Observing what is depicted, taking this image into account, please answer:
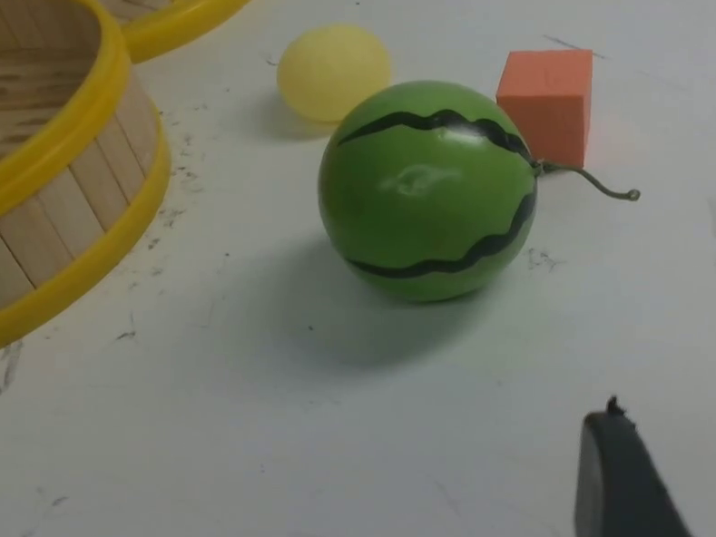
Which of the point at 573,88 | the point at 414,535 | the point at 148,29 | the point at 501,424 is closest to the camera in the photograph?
the point at 414,535

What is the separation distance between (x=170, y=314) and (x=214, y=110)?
146mm

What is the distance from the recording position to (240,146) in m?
0.404

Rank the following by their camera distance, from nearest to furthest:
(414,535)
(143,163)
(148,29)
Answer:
(414,535) → (143,163) → (148,29)

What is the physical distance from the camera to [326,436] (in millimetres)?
269

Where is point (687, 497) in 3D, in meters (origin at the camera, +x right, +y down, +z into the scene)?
(0.093, 0.065, 0.230)

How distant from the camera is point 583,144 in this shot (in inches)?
13.30

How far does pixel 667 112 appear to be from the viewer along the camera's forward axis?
14.22 inches

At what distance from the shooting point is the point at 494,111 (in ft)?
0.893

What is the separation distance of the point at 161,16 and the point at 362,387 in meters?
0.295

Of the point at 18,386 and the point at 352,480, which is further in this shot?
the point at 18,386

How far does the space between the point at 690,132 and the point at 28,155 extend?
10.45 inches

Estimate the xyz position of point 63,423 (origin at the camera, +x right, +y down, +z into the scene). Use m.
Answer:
(-0.105, 0.055, 0.296)

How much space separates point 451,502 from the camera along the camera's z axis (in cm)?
24.3

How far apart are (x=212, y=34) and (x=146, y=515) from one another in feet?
1.045

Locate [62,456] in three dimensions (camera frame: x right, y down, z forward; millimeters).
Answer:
(-101, 65, 285)

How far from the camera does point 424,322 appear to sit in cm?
29.7

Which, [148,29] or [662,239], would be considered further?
[148,29]

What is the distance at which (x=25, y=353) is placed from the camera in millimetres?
326

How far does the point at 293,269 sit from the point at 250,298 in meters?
0.021

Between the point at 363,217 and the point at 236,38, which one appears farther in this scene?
the point at 236,38

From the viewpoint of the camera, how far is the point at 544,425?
10.08 inches

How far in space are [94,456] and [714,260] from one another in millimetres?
227
